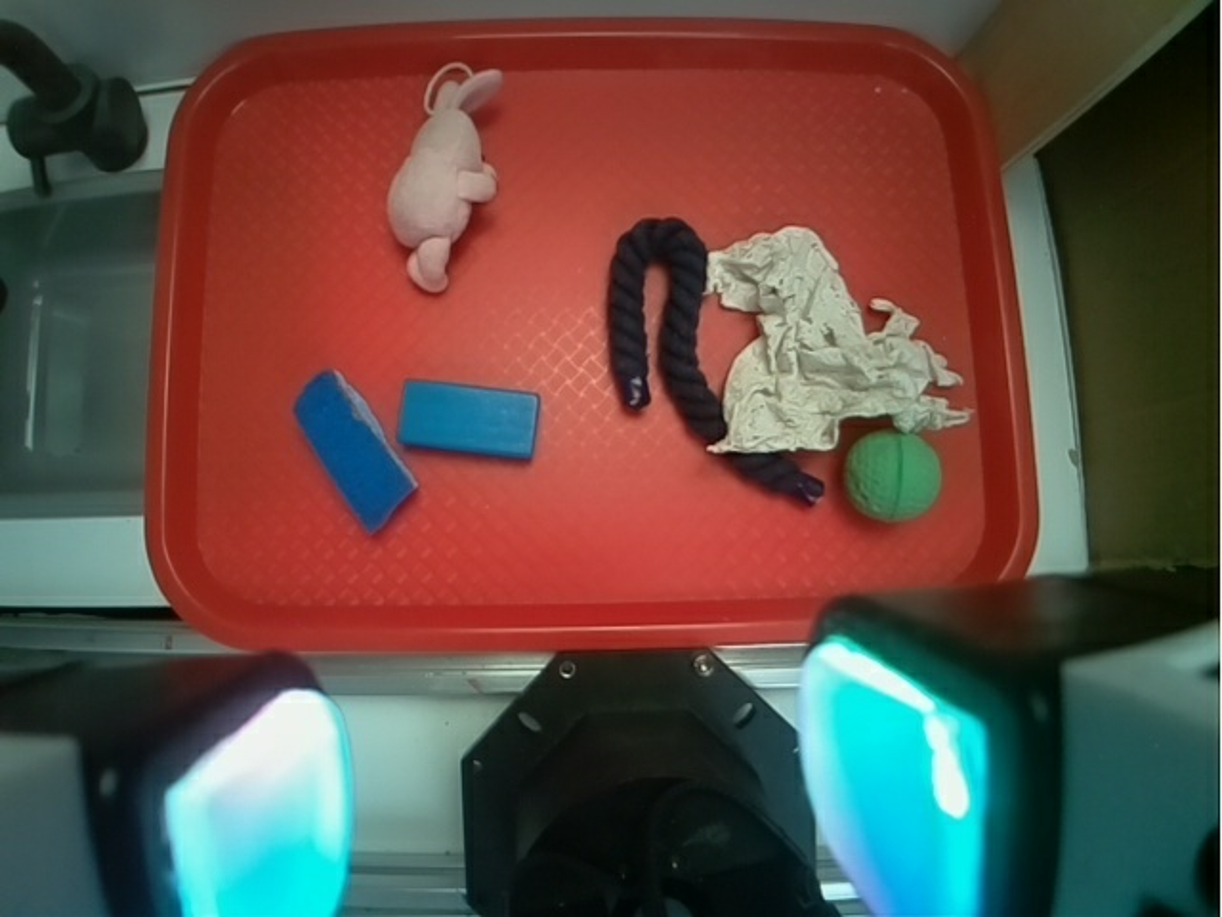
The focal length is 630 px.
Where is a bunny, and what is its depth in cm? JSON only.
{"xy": [438, 178], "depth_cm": 27.8}
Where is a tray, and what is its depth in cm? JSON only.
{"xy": [571, 547], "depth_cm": 28.9}
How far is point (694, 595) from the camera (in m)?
0.288
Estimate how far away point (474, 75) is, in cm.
29.4
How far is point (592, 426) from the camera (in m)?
0.294
